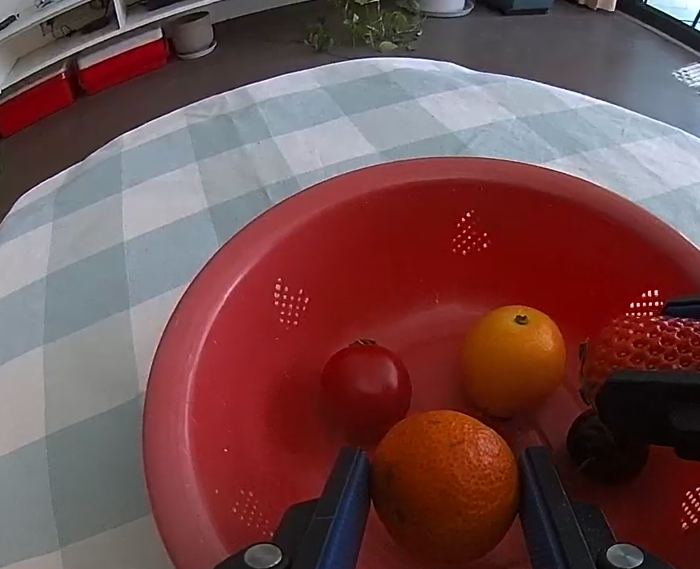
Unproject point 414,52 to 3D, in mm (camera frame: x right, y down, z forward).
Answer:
(191, -800, 1562)

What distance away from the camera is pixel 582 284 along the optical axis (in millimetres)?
185

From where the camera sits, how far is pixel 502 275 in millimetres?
204

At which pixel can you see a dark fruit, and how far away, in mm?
(606,457), 143 mm

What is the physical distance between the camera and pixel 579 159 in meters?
0.29

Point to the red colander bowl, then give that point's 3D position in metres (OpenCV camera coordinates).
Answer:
[233, 336], at (-0.039, 0.017, 0.160)

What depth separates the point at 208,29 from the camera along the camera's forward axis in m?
1.67

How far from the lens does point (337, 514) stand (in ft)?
0.30

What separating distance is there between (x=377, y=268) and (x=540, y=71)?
61.23 inches

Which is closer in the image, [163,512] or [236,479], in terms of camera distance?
[163,512]

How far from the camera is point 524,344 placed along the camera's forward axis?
15.7 cm

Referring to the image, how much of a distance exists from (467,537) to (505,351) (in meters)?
0.07

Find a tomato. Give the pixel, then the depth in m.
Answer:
(366,382), 0.165 m

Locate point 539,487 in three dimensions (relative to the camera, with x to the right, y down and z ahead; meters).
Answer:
(0.040, 0.043, 0.094)

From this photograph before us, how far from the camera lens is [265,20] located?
6.218 feet

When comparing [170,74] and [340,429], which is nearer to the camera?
[340,429]

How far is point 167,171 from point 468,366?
0.25 m

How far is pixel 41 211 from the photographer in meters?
0.30

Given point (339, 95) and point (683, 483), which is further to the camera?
point (339, 95)

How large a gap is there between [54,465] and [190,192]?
176 millimetres
